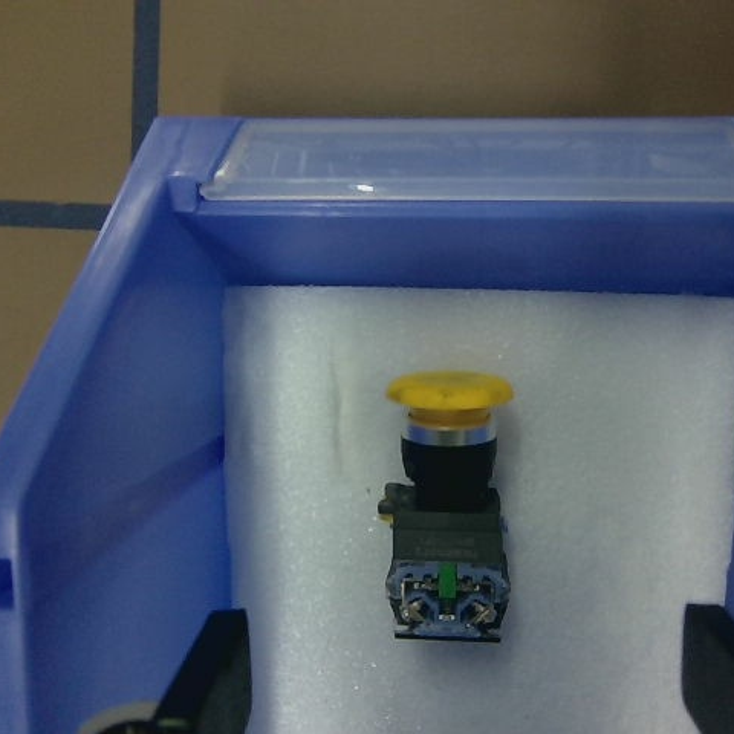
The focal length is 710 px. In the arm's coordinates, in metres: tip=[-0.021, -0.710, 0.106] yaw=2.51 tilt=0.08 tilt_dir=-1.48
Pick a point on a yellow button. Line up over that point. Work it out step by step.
Yellow button: pixel (447, 505)
Spot straight below the gripper: (456, 552)
Offset right in the image ~ -0.003 m
Offset up in the image ~ 0.014 m
Image right, in the arm's axes = (cos(yaw), sin(yaw)) = (cos(2.51), sin(2.51)) = (-0.807, 0.590)
Image up, in the arm's axes = (-sin(yaw), cos(yaw)) = (-0.590, -0.807)
Move = offset right * image right + offset up * image up = -0.003 * (-0.807, 0.590) + 0.014 * (-0.590, -0.807) = (-0.006, -0.013) m
Target = tip + move = (-0.021, -0.710) + (-0.006, -0.013) = (-0.027, -0.723) m
Length of the move = sqrt((-0.006)**2 + (-0.013)**2) = 0.014 m
Lined up before the move (within 0.02 m)? 0.014 < 0.02, so yes
